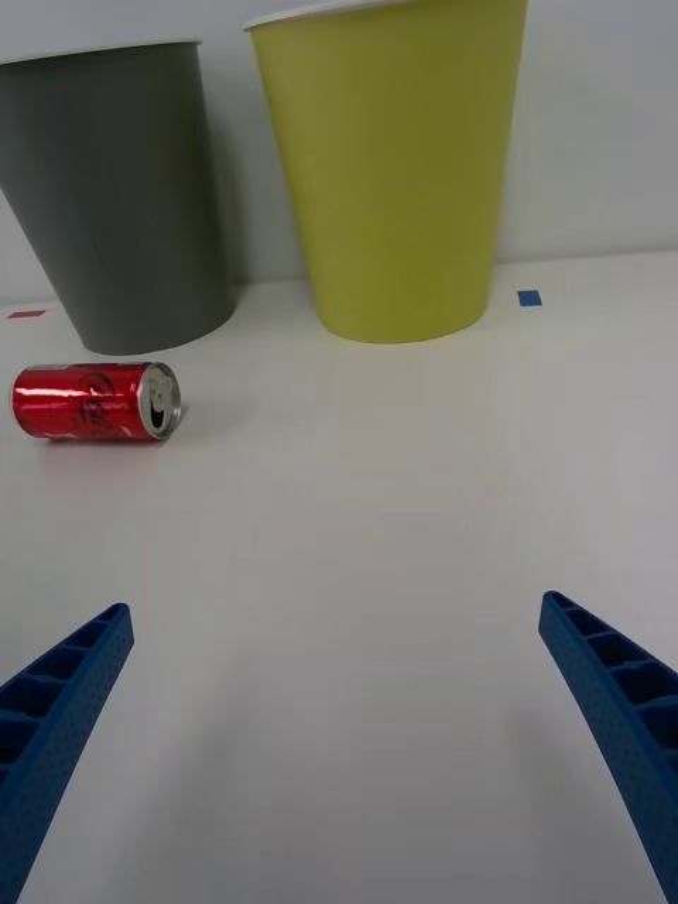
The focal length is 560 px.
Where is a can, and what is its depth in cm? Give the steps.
Position in the image: (95, 400)
Endpoints: (96, 363), (96, 441)
Size in the image = 441 - 363 = 78 px
True size ≈ 5.3 cm
Distance from the camera = focal length · true size / size in the image = 560 · 5.3 / 78 = 38.1 cm
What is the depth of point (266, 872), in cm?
17.4
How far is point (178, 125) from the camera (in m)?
0.430
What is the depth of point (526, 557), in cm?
26.5
